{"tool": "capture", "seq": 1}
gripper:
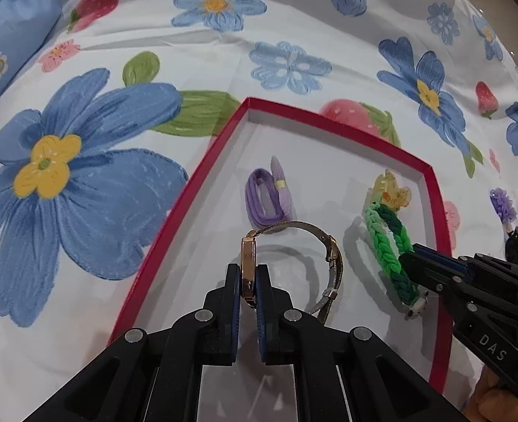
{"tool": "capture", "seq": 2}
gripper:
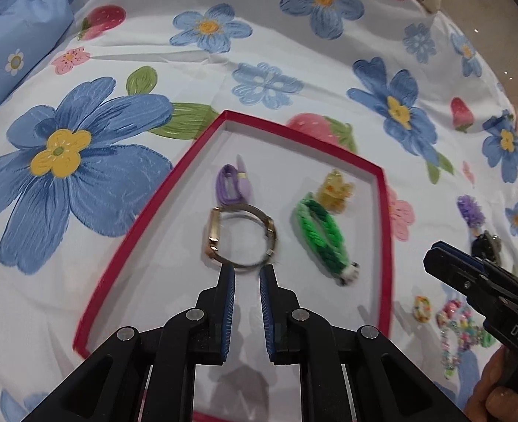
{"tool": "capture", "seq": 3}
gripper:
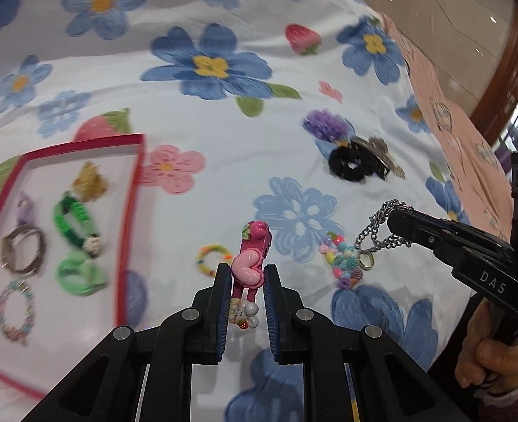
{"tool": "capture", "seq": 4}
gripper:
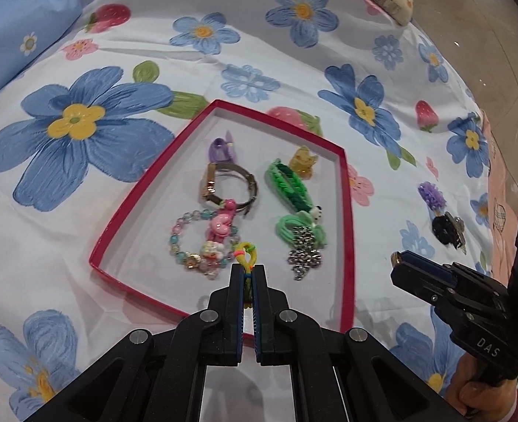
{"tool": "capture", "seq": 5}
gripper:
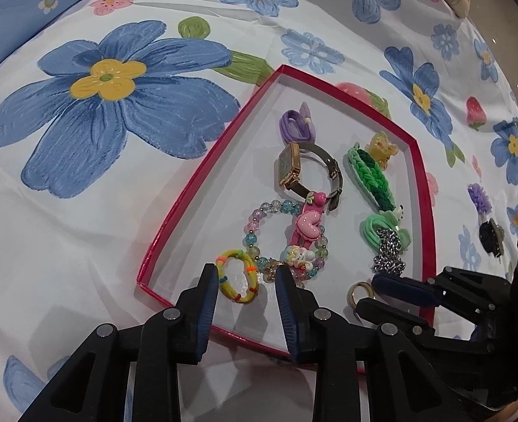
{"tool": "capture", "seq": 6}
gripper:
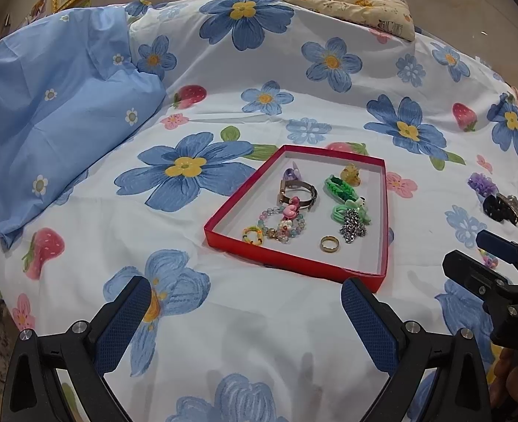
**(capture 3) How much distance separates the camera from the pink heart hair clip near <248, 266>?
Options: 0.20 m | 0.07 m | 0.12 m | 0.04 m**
0.12 m

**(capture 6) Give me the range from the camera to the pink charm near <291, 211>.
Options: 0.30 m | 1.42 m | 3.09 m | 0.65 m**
0.30 m

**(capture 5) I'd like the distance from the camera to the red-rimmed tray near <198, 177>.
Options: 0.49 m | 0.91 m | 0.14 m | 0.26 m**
0.14 m

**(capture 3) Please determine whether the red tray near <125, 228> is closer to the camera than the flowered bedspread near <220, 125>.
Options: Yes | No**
Yes

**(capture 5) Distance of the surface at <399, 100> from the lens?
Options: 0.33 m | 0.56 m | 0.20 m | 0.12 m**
0.33 m

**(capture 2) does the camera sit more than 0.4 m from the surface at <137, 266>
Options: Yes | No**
No

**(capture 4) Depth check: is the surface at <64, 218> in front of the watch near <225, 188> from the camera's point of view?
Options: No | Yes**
Yes

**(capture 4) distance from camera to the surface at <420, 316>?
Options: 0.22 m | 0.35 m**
0.22 m

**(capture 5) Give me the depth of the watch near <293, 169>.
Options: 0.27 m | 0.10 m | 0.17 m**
0.17 m

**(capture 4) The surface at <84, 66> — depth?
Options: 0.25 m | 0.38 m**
0.25 m

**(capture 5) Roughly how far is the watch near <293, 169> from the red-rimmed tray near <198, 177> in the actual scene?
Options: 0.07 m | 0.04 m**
0.07 m

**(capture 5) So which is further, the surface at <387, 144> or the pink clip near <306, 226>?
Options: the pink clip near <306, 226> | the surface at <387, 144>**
the surface at <387, 144>

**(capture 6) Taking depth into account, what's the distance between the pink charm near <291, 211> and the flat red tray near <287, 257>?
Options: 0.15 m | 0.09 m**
0.09 m

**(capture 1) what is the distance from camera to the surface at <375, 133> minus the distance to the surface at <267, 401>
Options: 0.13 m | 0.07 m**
0.13 m

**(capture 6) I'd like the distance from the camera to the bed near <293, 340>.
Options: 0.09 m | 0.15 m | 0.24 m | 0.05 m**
0.15 m

